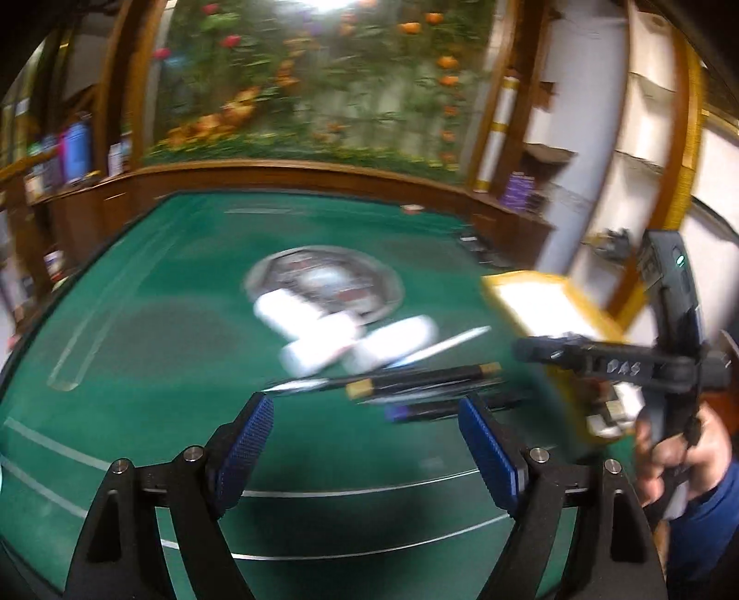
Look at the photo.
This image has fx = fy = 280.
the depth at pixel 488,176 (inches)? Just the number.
58.1
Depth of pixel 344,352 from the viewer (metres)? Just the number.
0.248
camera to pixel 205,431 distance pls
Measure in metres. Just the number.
0.177
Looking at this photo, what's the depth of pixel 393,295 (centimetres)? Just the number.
36.8
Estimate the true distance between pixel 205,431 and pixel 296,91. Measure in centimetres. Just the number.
141.4
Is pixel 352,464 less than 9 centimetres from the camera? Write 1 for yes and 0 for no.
0
